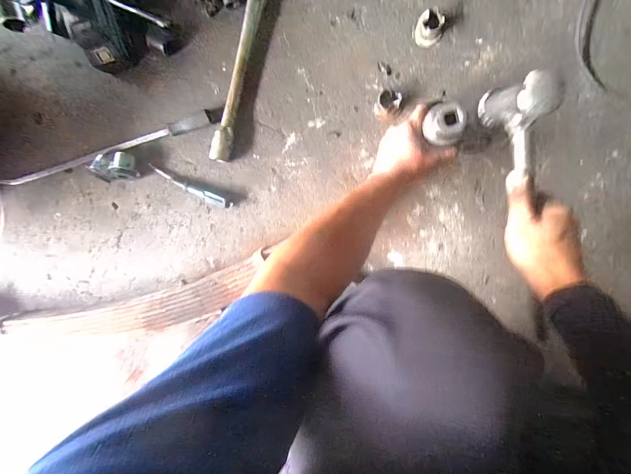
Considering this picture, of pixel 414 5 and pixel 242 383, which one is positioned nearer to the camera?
pixel 242 383

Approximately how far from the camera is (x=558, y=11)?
53.3 centimetres

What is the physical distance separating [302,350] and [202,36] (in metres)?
0.673

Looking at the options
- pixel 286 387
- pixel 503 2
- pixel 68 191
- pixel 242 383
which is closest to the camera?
pixel 242 383

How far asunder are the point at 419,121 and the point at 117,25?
0.617 meters

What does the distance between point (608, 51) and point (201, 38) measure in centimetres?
78.4

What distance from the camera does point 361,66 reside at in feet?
1.896

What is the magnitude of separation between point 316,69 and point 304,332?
538 mm

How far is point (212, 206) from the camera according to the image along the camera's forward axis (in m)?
0.633

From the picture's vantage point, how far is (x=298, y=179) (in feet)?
1.992

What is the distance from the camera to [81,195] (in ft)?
2.180

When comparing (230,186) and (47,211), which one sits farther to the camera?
(47,211)

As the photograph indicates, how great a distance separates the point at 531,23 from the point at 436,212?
15.15 inches

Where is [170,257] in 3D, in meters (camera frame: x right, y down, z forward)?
(-0.324, 0.046, 0.655)

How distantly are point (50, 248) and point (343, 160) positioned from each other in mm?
704

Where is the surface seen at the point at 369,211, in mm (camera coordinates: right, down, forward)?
(75, -35, 404)

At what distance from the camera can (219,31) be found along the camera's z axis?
0.608 meters

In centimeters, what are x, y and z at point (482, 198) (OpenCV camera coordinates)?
(32.9, -7.6, 57.6)

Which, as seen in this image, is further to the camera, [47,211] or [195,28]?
[47,211]

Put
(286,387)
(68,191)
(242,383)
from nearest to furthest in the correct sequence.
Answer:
(242,383), (286,387), (68,191)

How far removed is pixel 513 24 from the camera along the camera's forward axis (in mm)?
549

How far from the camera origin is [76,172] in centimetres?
66.3

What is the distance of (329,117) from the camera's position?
592 millimetres
